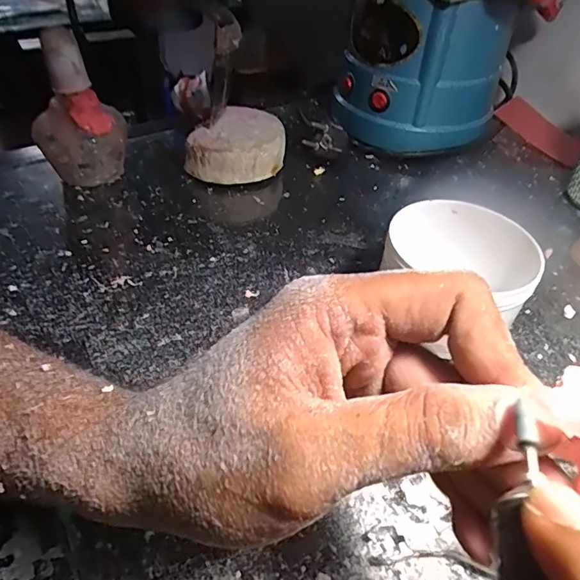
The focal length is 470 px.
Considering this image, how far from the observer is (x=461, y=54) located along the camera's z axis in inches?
17.04

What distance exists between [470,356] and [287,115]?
1.496 ft

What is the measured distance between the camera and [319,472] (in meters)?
0.114

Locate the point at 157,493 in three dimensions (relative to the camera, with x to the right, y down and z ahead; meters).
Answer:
(-0.038, 0.059, 0.136)

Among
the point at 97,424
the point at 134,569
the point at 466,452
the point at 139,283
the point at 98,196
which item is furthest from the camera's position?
the point at 98,196

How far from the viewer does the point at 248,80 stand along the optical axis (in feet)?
2.925

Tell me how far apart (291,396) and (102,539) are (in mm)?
146

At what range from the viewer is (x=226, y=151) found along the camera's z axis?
1.304 feet

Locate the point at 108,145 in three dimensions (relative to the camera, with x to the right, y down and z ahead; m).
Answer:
(-0.153, -0.122, 0.400)

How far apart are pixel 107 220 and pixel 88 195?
0.044 metres

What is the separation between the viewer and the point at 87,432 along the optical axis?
0.157 m

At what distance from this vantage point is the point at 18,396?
0.174 metres

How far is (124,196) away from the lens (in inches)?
16.03

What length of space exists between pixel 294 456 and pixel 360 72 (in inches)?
17.33

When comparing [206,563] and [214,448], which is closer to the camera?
[214,448]

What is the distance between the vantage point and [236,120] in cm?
42.8

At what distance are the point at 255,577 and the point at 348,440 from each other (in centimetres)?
12.7

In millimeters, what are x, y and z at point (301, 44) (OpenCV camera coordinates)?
(24, -497, 959)

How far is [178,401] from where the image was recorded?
143 mm

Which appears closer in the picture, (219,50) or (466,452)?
(466,452)

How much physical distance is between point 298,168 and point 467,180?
0.563ft

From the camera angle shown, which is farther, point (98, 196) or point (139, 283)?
point (98, 196)

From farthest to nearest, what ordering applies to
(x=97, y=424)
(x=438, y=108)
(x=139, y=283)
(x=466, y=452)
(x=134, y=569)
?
(x=438, y=108), (x=139, y=283), (x=134, y=569), (x=97, y=424), (x=466, y=452)
